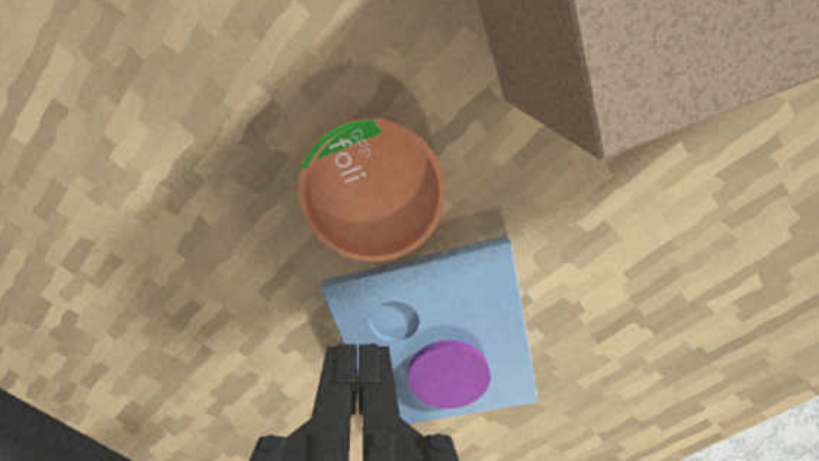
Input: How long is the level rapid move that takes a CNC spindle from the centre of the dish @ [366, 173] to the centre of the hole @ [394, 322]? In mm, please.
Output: 76
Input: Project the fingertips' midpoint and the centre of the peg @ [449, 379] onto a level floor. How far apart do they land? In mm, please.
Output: 89
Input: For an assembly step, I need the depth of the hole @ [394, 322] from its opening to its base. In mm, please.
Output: 4
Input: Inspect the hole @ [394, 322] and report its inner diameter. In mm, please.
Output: 28
